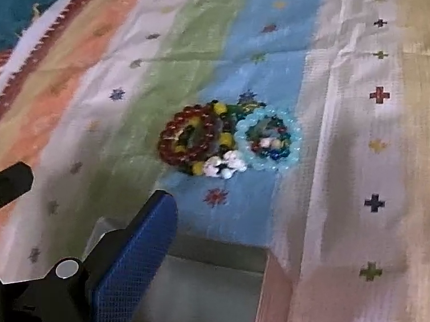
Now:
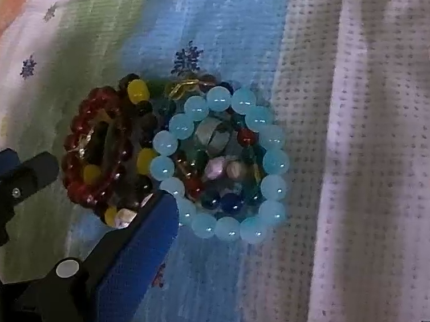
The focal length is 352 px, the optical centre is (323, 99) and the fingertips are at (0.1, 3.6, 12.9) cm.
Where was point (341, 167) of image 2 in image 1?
[327, 140]
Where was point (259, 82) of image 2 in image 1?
[289, 106]
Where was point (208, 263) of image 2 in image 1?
[255, 187]
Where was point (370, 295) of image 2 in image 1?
[339, 192]
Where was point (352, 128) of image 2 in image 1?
[333, 125]
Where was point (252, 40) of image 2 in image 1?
[285, 90]
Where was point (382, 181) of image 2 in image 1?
[345, 145]
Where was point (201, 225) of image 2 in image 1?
[258, 163]
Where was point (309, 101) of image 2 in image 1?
[313, 115]
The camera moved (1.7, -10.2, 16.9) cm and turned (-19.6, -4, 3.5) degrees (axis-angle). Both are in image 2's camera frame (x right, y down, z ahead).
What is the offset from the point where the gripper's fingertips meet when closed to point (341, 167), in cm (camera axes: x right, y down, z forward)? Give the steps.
Same point in image 1: (327, 140)
Lens distortion: small
Corrected for the turn = (327, 140) rotated by (19.6, 4, -3.5) degrees = (351, 17)
Shift in y = 17 − 167 = -150 px
Pixels from centre = 17 − 99 = -82 px
Depth = (focal length × move down − pixels from centre × move ahead) ÷ shift = (352 × (-10.2) − (-82) × 16.9) ÷ (-150) = (-3590.4 − (-1385.8)) ÷ (-150) = -2204.6 ÷ (-150) = 14.7 cm
Right of the camera = (x − centre x) × depth ÷ focal length = (341 − 323) × 14.7 ÷ 352 = 0.8 cm
Down from the camera = (y − centre y) × depth ÷ focal length = (167 − 99) × 14.7 ÷ 352 = 2.8 cm
From the fingertips = (right, down, depth) − fingertips = (0.8, 2.8, 14.7) − (0.1, 3.6, 12.9) = (0.7, -0.8, 1.8) cm
If I closed now, would that point be between the fingertips? no
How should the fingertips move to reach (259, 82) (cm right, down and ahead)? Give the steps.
Same point in image 1: (289, 106)
Lens distortion: small
Corrected for the turn = (289, 106) rotated by (19.6, 4, -3.5) degrees = (309, -17)
Shift in y = -17 − 82 = -99 px
Pixels from centre = -17 − 99 = -116 px
Depth = (focal length × move down − pixels from centre × move ahead) ÷ shift = (352 × (-10.2) − (-116) × 16.9) ÷ (-99) = (-3590.4 − (-1960.4)) ÷ (-99) = -1630 ÷ (-99) = 16.5 cm
Right of the camera = (x − centre x) × depth ÷ focal length = (259 − 323) × 16.5 ÷ 352 = -3.0 cm
Down from the camera = (y − centre y) × depth ÷ focal length = (82 − 99) × 16.5 ÷ 352 = -0.8 cm
From the fingertips = (right, down, depth) − fingertips = (-3.0, -0.8, 16.5) − (0.1, 3.6, 12.9) = (-3.1, -4.4, 3.6) cm
If I closed now, would that point be between the fingertips? no
